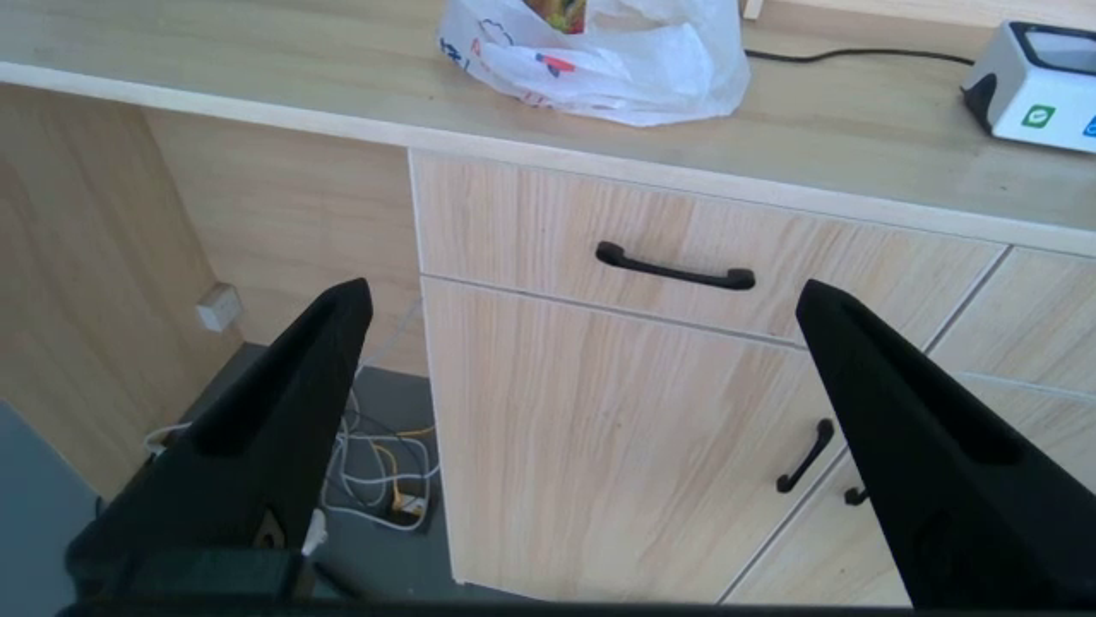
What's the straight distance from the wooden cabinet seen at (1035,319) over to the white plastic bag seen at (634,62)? 36.9 cm.
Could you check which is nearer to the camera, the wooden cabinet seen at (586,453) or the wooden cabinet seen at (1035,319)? The wooden cabinet seen at (1035,319).
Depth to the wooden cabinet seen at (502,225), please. 47.2 cm.
